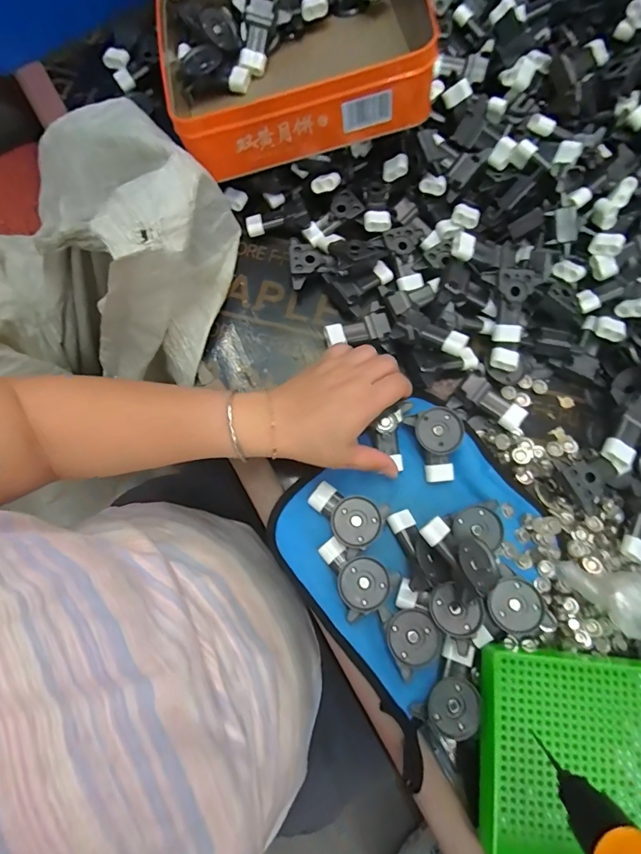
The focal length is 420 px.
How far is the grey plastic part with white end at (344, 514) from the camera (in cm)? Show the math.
Opposite edges: (321, 482), (371, 543)
Physical size ≈ 6.9 cm
Size in pixels = √((371 - 321)² + (543 - 482)²) = 79 px
Distance from the camera = focal length × physical size / size in pixels = 420 × 6.9 / 79 = 36.7 cm
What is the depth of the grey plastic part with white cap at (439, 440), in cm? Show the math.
Opposite edges: (435, 406), (435, 483)
Physical size ≈ 7.1 cm
Size in pixels = 483 - 406 = 77 px
Distance from the camera = focal length × physical size / size in pixels = 420 × 7.1 / 77 = 38.7 cm
